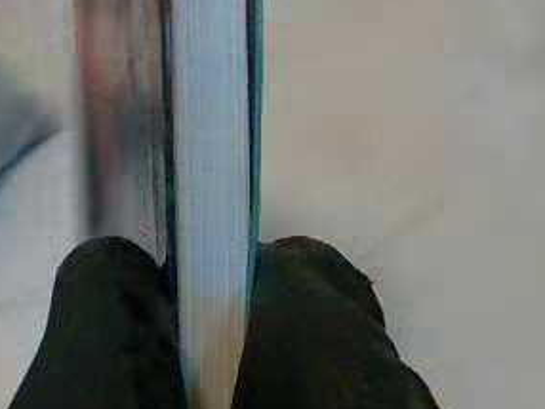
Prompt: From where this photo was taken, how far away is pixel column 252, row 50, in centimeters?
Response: 7.7 cm, roughly.

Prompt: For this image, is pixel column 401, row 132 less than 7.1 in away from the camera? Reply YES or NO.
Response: NO

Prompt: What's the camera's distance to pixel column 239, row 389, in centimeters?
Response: The depth is 7.3 cm.

